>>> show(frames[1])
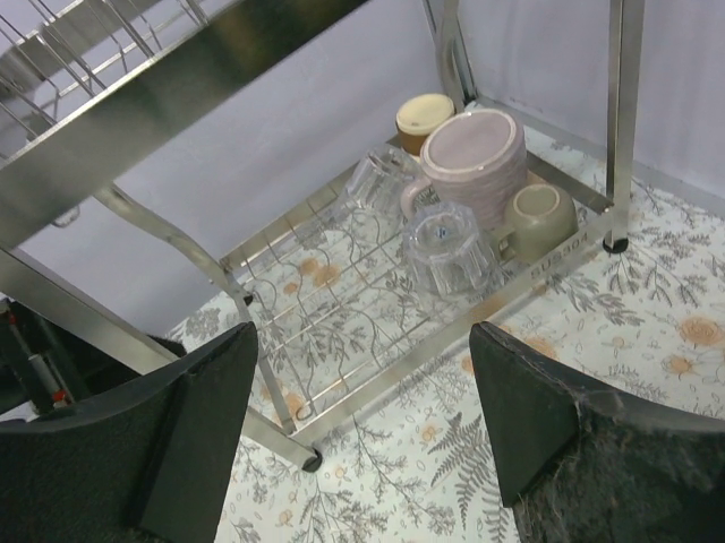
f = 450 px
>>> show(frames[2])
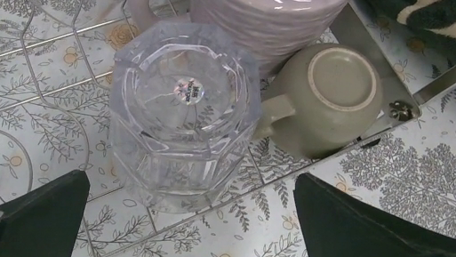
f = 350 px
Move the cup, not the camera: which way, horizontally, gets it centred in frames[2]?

left

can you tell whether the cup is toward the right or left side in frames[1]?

right

